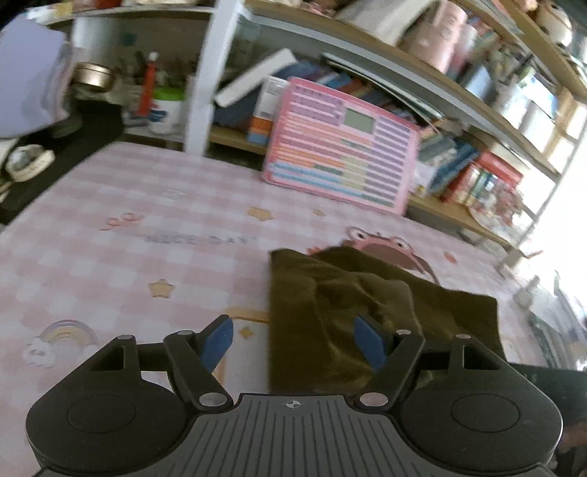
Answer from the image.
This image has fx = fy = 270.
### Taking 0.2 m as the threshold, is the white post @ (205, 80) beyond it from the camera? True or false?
true

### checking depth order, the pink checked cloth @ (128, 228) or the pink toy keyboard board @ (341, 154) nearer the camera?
the pink checked cloth

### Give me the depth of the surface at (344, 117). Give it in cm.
approximately 47 cm

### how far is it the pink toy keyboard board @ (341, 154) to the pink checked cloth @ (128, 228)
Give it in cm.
approximately 39 cm

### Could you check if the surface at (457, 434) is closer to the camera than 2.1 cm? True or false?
false

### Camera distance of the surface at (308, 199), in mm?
approximately 483 mm

